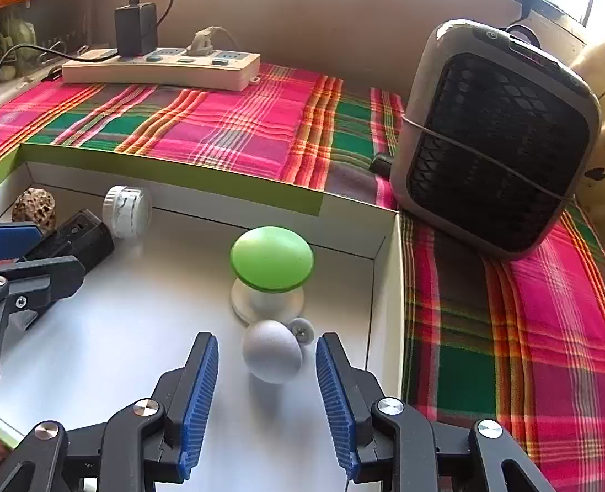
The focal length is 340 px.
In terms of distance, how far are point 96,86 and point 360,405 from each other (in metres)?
0.415

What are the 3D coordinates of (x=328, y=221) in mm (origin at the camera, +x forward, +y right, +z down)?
(169, 13, -12)

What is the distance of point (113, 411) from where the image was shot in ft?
0.345

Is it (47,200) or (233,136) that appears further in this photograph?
(233,136)

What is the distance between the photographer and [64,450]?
53 millimetres

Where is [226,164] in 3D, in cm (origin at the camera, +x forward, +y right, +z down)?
(22.4, -5.1, -5.6)

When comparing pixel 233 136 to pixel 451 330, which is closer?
pixel 451 330

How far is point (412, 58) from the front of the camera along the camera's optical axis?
411mm

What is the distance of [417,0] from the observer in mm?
353

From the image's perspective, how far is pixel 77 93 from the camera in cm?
30.0

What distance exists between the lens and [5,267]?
8.8cm

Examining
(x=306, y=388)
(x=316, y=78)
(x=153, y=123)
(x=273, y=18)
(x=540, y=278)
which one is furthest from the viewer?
(x=273, y=18)

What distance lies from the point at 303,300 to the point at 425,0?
17.36 inches

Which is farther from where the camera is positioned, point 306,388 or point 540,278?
point 540,278

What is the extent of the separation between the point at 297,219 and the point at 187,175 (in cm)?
6.0

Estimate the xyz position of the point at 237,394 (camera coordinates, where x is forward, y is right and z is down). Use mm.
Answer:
(122, -24, 58)

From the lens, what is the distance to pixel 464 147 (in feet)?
0.547

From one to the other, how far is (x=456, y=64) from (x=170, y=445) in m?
0.197

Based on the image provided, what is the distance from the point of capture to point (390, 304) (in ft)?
0.437

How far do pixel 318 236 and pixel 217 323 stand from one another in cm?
6.9

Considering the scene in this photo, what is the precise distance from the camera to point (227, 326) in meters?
0.141

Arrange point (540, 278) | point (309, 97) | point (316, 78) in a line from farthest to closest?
point (316, 78) > point (309, 97) > point (540, 278)

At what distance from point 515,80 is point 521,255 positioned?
108mm
